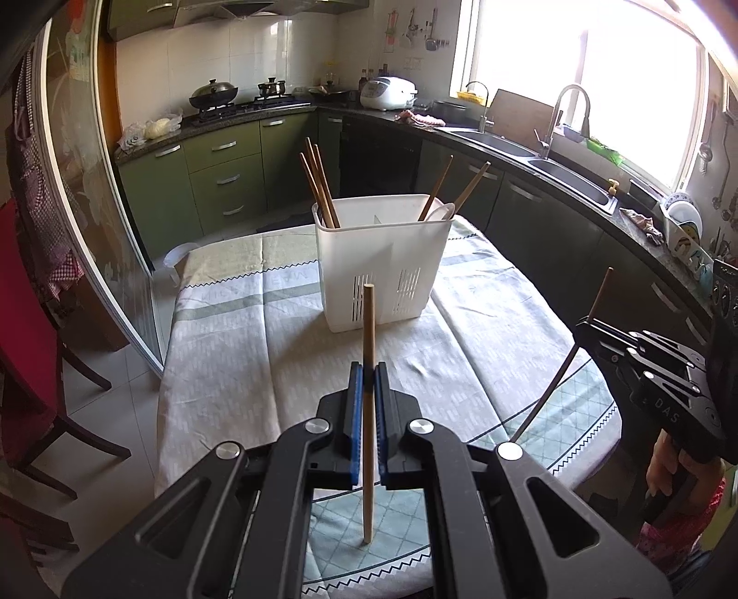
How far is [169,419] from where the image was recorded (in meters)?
0.254

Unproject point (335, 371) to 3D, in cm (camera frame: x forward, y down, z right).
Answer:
(32.8, 8.2, -3.7)

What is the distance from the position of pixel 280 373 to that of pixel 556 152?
1526 mm

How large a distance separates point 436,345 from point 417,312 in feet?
0.176

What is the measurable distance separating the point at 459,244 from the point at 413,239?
0.293 metres

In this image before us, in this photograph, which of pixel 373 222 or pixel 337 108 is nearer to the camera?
pixel 373 222

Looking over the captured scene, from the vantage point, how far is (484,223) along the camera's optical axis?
1.024 meters

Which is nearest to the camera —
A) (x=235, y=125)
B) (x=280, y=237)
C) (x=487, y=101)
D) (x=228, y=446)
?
(x=228, y=446)

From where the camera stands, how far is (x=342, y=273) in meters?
0.292

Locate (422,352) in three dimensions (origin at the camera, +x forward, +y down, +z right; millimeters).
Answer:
(356, 65, 71)

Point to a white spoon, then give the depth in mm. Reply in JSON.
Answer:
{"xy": [450, 209], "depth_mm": 280}

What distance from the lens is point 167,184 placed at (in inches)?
47.93

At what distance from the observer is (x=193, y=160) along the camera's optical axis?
4.067ft

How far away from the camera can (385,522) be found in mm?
210

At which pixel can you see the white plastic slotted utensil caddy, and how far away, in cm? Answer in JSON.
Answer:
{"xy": [383, 263], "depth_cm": 29.7}

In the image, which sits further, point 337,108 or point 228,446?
point 337,108

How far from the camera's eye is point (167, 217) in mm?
1341

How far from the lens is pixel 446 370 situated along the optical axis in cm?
33.9

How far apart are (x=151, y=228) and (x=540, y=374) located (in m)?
1.897
